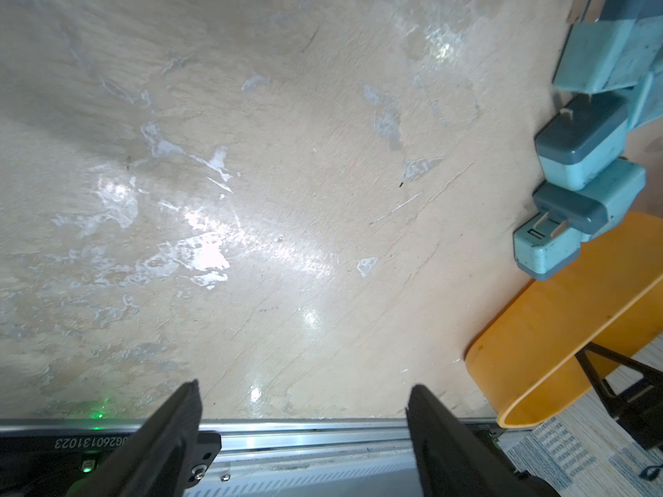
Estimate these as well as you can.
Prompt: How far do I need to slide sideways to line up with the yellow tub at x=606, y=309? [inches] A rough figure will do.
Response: right: 10

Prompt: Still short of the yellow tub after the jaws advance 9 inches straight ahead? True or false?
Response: false

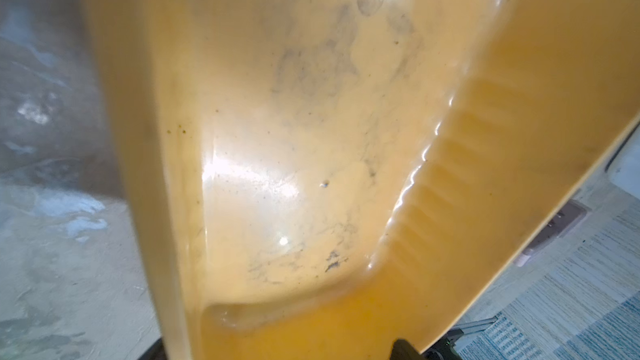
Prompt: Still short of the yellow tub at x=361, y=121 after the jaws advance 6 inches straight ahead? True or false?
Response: false

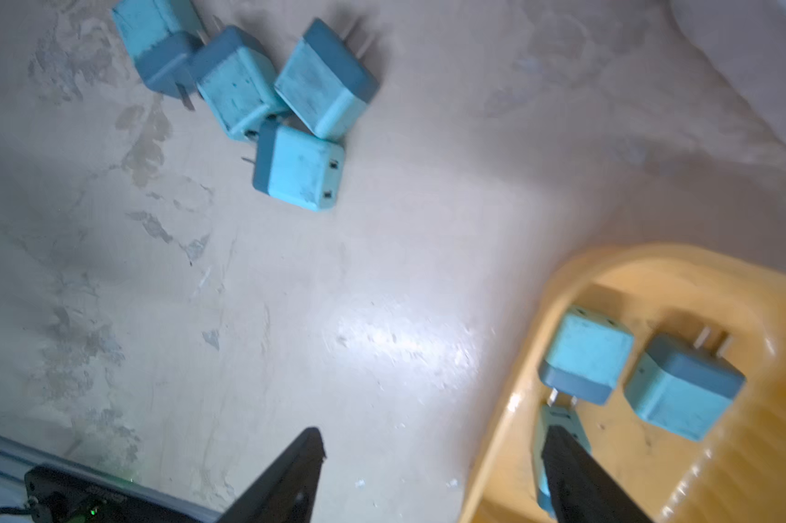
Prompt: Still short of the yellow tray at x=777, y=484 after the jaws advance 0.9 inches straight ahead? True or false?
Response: true

